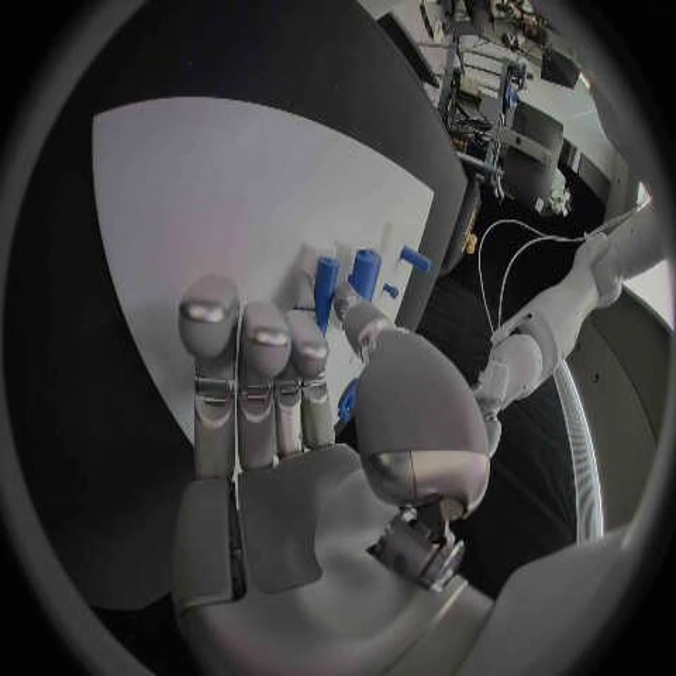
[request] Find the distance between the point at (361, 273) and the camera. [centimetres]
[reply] It's roughly 15.0 centimetres from the lens.
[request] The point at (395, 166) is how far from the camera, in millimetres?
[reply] About 155 millimetres.
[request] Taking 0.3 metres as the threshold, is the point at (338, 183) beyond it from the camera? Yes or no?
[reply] no
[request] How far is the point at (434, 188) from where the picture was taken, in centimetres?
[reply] Roughly 25.6 centimetres from the viewpoint.
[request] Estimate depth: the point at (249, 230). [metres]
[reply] Around 0.092 metres.
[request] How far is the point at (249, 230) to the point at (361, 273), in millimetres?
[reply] Somewhere around 90 millimetres.
